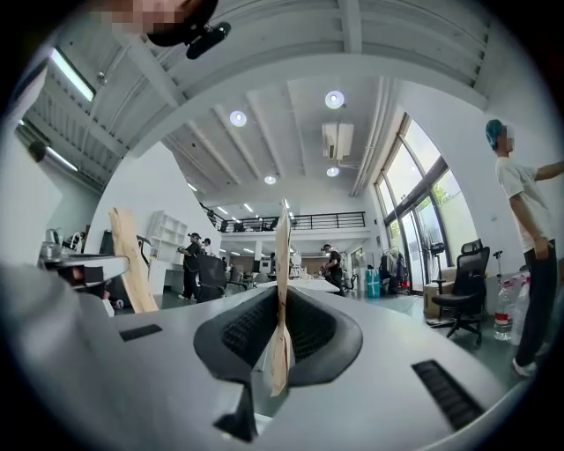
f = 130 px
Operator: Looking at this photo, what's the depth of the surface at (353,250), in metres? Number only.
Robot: 5.947
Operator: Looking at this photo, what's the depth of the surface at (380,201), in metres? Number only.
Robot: 4.406
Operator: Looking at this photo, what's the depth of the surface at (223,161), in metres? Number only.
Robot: 5.593
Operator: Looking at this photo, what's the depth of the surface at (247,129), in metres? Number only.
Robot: 4.370
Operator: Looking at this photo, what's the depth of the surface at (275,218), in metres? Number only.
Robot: 6.566
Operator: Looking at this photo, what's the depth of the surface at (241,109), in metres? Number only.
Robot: 3.612
